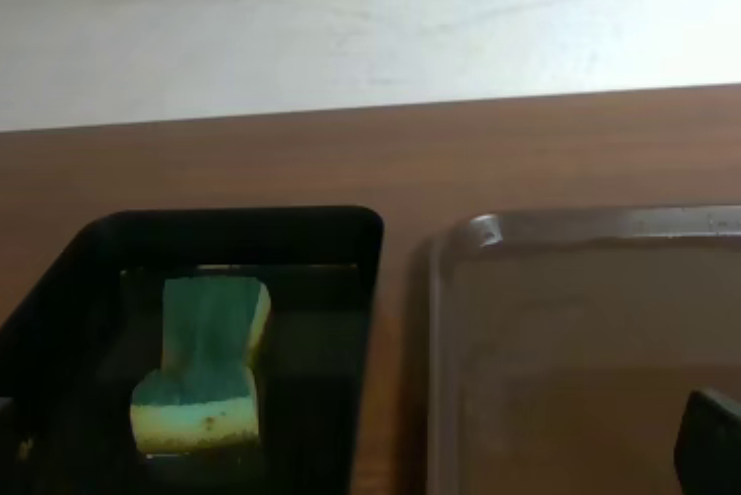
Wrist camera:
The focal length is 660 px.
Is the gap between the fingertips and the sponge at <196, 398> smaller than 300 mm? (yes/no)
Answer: Yes.
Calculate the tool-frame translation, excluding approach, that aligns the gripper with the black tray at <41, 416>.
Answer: 159 mm left and 171 mm down.
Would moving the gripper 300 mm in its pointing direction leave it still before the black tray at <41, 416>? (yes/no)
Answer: No.
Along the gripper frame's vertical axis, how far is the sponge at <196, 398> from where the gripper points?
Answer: 135 mm down.
